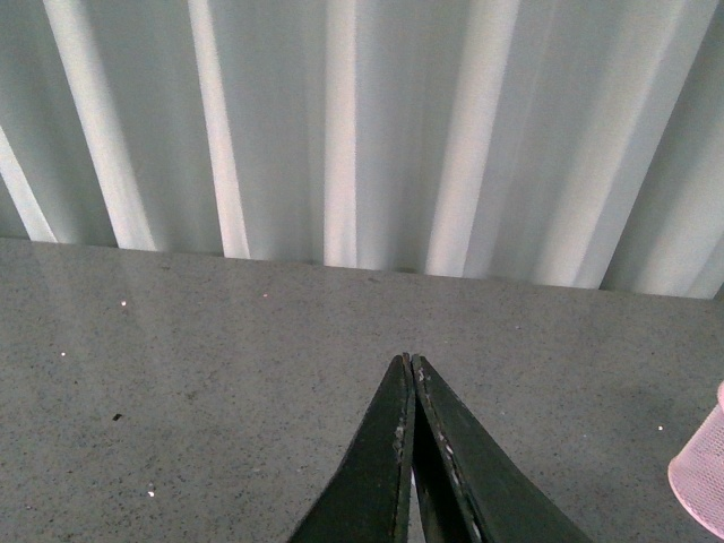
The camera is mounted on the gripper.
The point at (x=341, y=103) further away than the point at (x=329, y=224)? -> no
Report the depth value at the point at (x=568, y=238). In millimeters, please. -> 604
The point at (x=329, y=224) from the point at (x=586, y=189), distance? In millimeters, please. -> 330
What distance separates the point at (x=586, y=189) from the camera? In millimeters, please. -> 560
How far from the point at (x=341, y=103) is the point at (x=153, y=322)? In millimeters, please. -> 331
